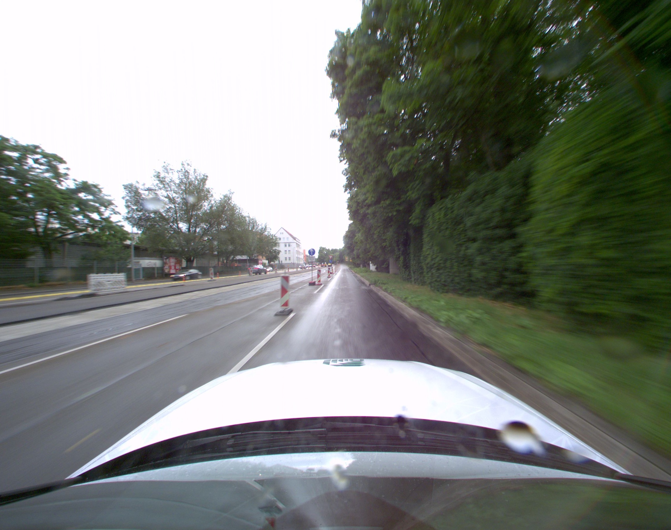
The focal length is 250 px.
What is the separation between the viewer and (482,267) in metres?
8.43

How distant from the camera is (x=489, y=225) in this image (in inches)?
315

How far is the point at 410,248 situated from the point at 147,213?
4428 cm

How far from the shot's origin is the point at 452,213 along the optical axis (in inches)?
400

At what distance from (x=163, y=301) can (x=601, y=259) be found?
14478 millimetres

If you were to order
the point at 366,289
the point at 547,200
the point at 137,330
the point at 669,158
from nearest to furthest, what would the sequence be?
the point at 669,158, the point at 547,200, the point at 137,330, the point at 366,289

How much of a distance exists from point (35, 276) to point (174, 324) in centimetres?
2650

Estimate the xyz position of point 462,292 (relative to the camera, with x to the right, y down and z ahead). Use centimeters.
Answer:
(486, 112, 998)

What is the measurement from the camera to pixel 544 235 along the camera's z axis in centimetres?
492

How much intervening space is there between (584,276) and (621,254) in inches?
22.9

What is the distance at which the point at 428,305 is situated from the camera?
7.45 m

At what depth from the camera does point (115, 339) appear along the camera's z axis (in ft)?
17.7

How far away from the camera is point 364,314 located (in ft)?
26.1

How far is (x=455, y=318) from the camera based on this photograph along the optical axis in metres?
5.59

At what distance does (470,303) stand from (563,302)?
3.43 m

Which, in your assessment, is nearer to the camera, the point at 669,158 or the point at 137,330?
the point at 669,158

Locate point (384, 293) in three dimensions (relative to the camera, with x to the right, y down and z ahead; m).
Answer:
(2.20, 1.46, 12.37)

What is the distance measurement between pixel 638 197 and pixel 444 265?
682cm

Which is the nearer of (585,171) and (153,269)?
(585,171)

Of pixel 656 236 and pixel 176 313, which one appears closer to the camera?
pixel 656 236

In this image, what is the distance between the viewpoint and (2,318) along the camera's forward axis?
7.24 meters

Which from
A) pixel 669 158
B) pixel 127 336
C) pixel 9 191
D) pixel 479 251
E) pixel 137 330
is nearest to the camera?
pixel 669 158

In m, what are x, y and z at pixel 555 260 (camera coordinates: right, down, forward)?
(4.05, -0.05, 4.72)
